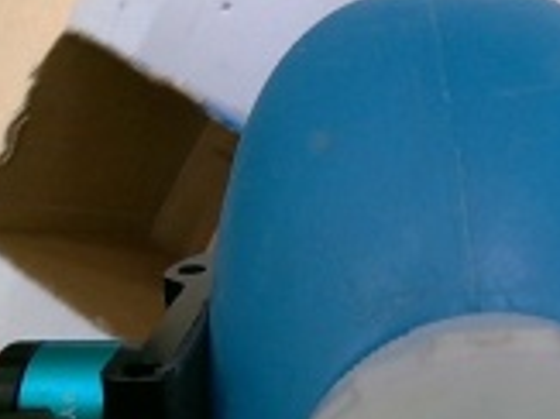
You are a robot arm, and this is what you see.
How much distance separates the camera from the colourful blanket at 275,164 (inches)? This image doesn't seem to have a colourful blanket in it.
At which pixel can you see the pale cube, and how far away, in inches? I don't see any pale cube in this image.
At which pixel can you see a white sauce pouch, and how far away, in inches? I don't see any white sauce pouch in this image.
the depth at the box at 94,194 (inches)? That's 16.1 inches.
